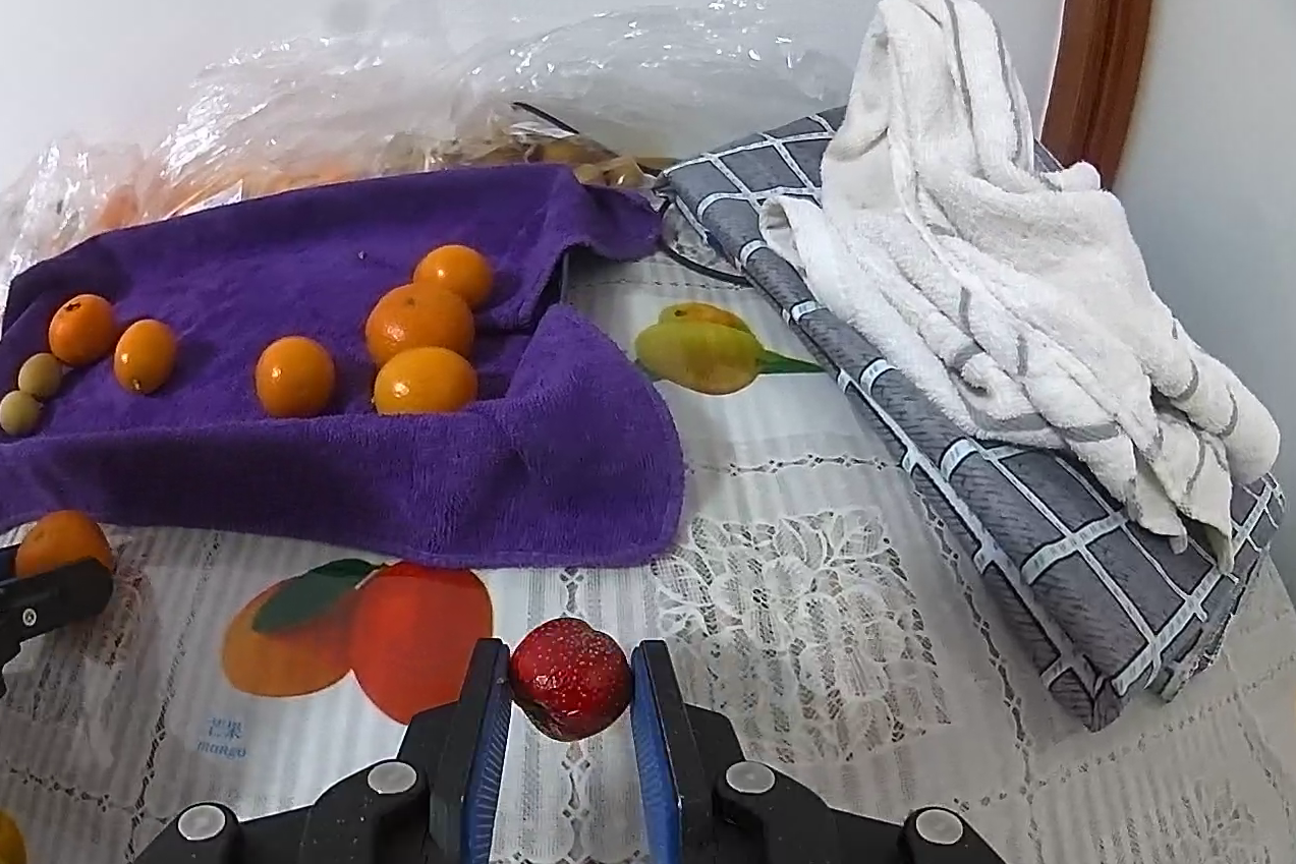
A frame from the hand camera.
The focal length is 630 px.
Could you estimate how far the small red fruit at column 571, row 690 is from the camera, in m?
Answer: 0.111 meters
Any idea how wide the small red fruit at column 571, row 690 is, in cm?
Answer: 2.2 centimeters
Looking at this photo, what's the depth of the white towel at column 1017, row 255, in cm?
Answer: 16.4 centimeters
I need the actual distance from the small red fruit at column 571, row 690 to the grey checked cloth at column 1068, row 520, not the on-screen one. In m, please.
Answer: 0.158 meters
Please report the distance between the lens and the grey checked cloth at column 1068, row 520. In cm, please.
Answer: 14.7 centimeters
